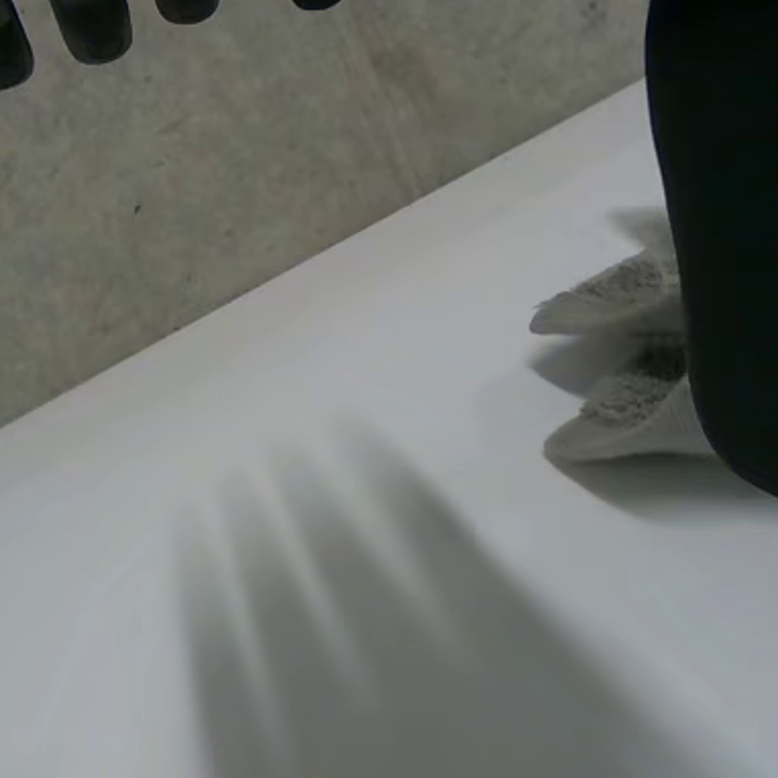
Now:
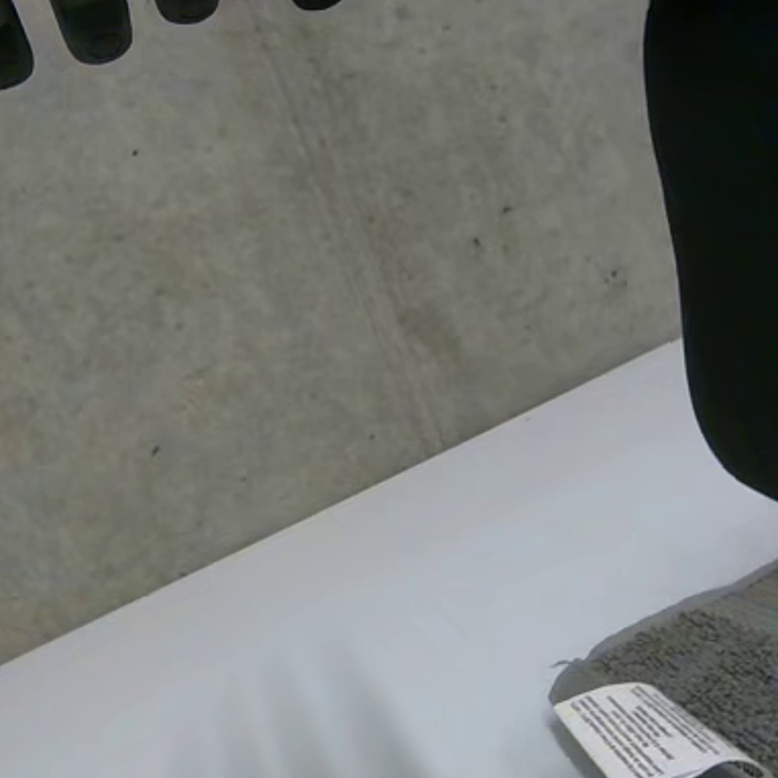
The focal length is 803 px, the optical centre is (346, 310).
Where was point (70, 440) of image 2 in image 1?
[50, 202]
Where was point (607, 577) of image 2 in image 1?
[587, 255]
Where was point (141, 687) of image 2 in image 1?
[149, 409]
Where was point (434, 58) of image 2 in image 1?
out of view
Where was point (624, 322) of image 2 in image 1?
[602, 57]
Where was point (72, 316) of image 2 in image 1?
[35, 73]
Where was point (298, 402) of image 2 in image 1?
[276, 152]
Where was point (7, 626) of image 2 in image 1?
[14, 384]
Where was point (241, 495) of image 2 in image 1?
[227, 249]
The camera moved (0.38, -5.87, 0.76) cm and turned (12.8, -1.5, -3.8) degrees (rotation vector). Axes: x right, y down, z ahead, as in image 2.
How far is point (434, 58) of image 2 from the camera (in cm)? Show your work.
In image 1: out of view, so can't triangulate
Depth ~ 67.3 cm
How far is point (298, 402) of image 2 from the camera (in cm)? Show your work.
In image 1: (276, 152)
Lens distortion: small
With the camera's turn undone = (276, 152) rotated by (-12.8, 1.5, 3.8) degrees = (303, 330)
Parallax in y = 330 - 402 = -72 px
Pixels from centre = 330 - 310 = 20 px
Depth = (focal length * move down - pixels from centre * move ahead) / parallax = (803 * (-5.87) - 20 * 0.76) / (-72) = (-4713.61 - 15.2) / (-72) = -4728.81 / (-72) = 65.7 cm
